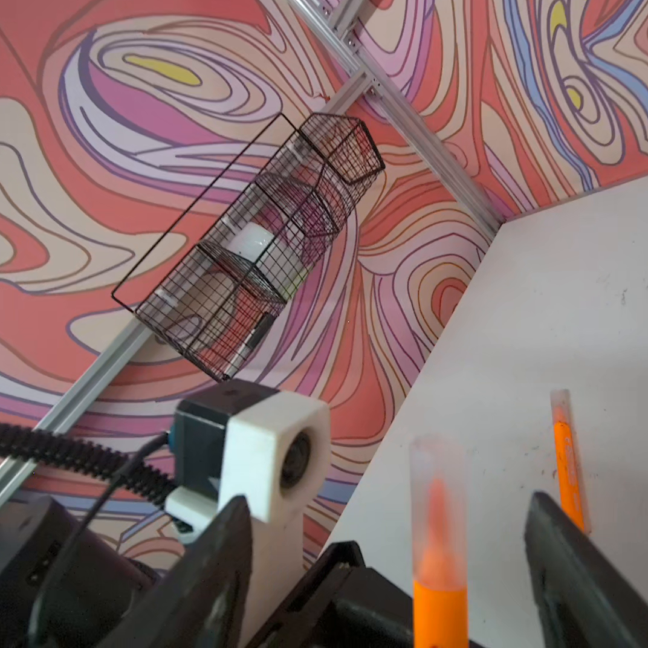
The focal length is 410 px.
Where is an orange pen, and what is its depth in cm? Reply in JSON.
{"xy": [443, 621], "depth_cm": 10.9}
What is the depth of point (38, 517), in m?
0.156
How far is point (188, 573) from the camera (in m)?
0.071
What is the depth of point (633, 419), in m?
0.354
